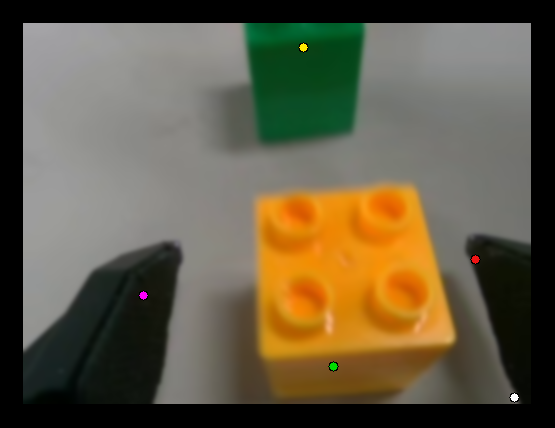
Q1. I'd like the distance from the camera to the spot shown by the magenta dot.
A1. About 0.077 m from the camera.

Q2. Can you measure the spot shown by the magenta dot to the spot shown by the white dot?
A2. roughly 0.079 m

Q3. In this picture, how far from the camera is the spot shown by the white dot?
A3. 0.087 m or so.

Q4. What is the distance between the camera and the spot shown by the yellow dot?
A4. That's 0.107 m.

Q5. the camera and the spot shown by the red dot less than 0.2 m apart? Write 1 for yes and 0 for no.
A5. 1

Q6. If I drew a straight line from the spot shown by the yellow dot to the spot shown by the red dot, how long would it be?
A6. Just about 0.065 m.

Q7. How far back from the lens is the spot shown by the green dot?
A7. It's 0.077 m away.

